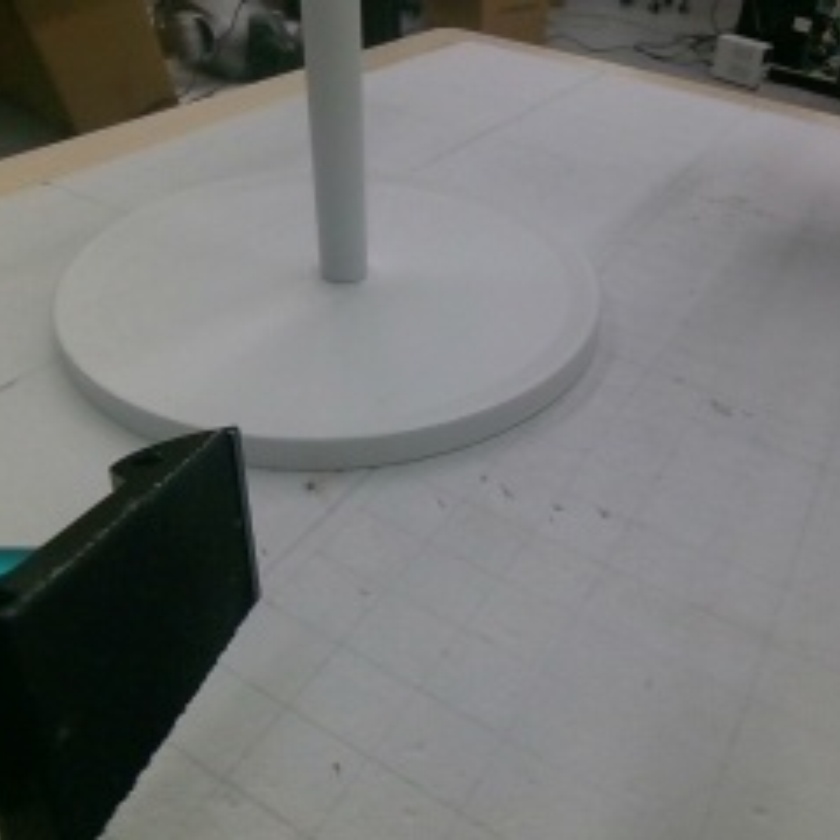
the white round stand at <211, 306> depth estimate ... 28.2 cm
